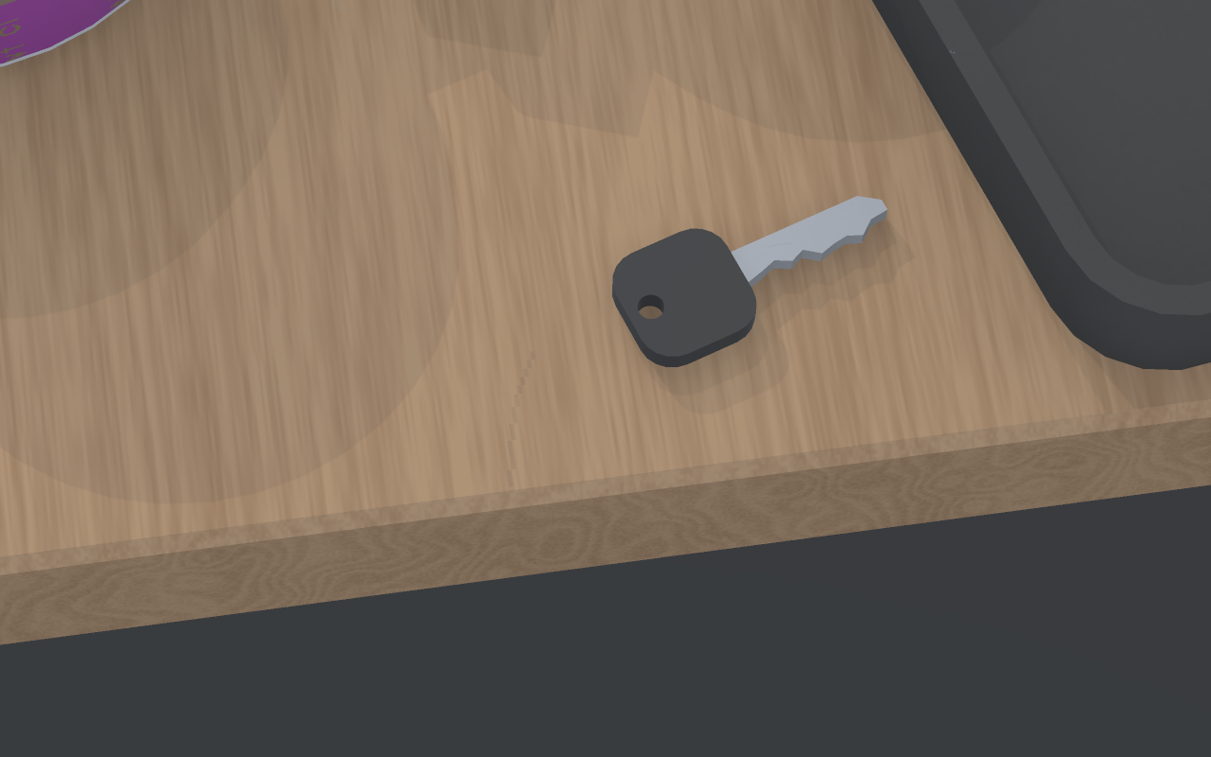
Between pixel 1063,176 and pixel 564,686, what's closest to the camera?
pixel 1063,176
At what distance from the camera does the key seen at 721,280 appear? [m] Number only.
0.556
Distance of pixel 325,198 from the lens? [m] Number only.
0.565
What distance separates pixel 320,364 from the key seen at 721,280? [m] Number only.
0.061
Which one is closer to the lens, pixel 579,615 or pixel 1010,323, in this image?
pixel 1010,323
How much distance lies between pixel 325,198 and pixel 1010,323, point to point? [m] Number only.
0.104
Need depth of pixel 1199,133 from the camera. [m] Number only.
0.569
